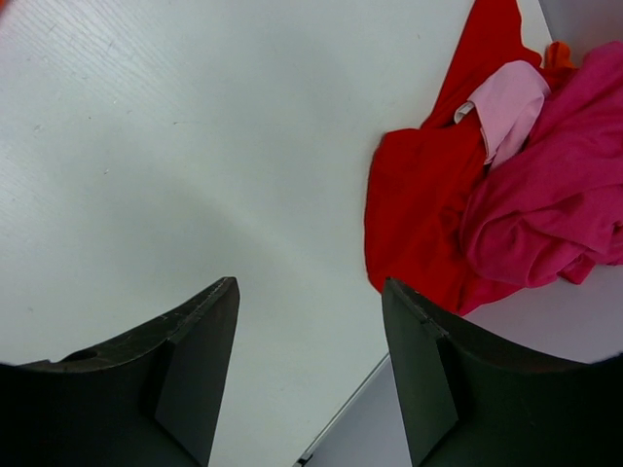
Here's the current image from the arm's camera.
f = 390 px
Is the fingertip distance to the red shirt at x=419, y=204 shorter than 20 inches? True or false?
true
